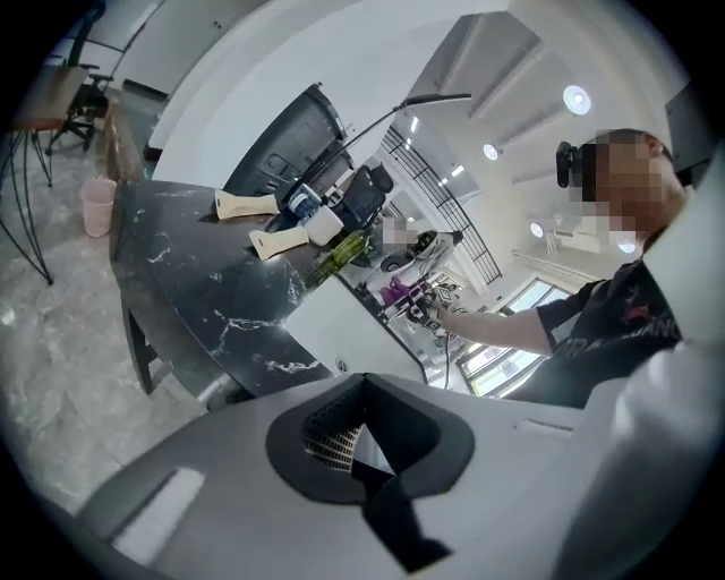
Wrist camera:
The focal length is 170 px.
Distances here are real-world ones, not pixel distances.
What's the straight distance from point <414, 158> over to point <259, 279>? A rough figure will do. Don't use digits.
Six thousand two hundred one millimetres.
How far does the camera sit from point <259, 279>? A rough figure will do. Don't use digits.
Two hundred thirteen millimetres.
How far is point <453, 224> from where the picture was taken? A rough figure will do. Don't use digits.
Four thousand nine hundred forty-seven millimetres.
